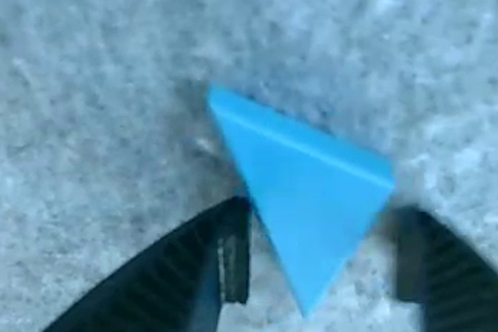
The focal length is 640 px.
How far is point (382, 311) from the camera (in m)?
0.129
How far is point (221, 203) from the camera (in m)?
0.115
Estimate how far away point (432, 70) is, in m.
0.105
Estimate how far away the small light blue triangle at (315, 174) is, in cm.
10.8
